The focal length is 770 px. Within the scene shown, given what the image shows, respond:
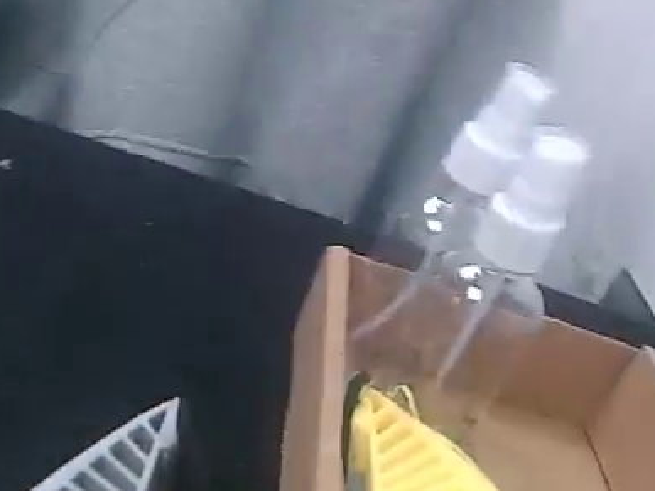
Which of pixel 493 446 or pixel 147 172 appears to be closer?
pixel 493 446

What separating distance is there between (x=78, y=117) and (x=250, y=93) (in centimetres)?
12.6

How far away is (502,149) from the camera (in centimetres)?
25.2

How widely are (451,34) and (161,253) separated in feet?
0.909

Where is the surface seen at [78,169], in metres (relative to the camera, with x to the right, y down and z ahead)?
(-0.133, -0.041, 0.403)

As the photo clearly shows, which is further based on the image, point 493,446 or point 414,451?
point 493,446

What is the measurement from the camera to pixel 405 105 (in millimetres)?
556

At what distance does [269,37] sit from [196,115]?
0.076 metres

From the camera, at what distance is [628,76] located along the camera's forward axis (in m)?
1.175

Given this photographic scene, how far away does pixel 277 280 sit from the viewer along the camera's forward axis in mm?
386

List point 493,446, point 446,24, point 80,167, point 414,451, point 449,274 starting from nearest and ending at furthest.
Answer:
point 414,451 < point 449,274 < point 493,446 < point 80,167 < point 446,24

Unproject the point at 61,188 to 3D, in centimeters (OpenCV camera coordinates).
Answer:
(-13.5, -2.9, 38.3)

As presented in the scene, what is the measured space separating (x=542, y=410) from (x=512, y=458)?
4.3cm

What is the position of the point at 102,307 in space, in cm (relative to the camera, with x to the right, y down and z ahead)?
(-9.6, 2.6, 31.9)

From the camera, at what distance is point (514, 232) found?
0.815ft

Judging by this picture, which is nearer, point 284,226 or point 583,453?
point 583,453

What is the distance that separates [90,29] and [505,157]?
359mm

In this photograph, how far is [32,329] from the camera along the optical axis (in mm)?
293

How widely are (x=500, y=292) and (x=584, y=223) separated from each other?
1.163m

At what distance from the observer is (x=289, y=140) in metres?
0.561

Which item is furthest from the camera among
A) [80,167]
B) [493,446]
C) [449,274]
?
[80,167]

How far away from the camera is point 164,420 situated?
11.9 cm

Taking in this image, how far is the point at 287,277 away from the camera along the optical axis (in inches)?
15.44
